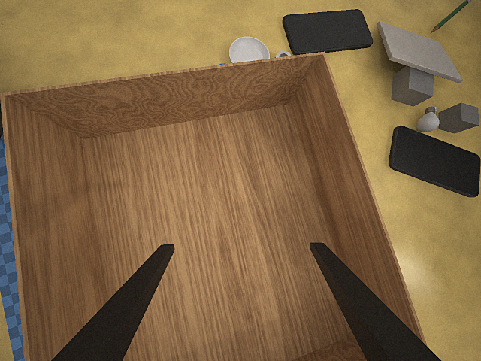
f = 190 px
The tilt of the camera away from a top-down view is 12°.
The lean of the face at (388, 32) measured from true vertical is 73°.
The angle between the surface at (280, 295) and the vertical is 90°.
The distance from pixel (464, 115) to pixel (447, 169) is 8.7 cm.
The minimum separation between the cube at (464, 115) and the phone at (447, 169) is 2.5 cm.
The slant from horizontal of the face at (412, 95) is 90°.
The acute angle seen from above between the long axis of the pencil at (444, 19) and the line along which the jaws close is 40°.
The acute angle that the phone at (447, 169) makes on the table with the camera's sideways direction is 18°.
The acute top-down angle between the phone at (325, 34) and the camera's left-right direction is 14°.
